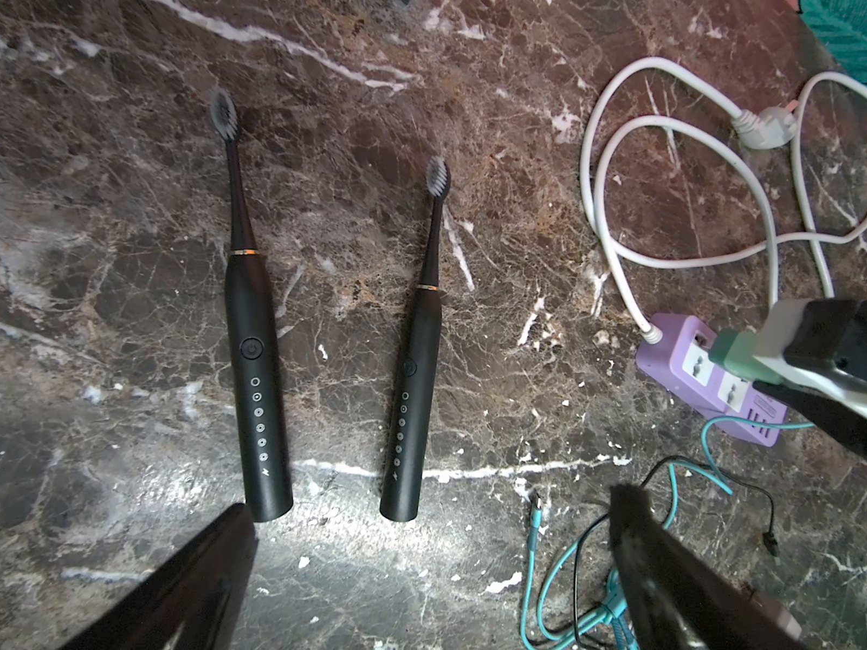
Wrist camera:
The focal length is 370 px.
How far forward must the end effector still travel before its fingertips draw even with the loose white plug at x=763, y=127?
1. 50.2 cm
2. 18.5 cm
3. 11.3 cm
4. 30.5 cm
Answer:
4
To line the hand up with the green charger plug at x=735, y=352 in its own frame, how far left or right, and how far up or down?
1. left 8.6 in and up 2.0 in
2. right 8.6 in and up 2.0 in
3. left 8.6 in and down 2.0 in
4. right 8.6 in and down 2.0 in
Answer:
4
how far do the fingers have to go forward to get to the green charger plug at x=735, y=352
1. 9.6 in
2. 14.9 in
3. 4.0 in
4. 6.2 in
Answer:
4
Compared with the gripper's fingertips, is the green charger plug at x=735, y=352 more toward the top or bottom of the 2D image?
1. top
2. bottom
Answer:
1
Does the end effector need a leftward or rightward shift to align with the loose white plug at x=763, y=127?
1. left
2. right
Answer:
2
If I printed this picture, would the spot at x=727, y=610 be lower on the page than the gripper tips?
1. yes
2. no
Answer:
1
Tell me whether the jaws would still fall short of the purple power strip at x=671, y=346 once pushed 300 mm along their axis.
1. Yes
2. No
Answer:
2
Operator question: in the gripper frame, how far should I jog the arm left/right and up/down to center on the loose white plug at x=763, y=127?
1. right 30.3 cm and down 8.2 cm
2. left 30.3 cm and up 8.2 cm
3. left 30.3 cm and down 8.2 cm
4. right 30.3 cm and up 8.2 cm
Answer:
4
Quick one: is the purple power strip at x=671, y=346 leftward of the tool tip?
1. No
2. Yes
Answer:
1
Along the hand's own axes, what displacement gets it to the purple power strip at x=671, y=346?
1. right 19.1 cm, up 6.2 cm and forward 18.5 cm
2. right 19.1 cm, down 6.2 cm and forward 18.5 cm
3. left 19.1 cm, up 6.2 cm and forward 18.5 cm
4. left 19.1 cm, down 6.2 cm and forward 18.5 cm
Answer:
2
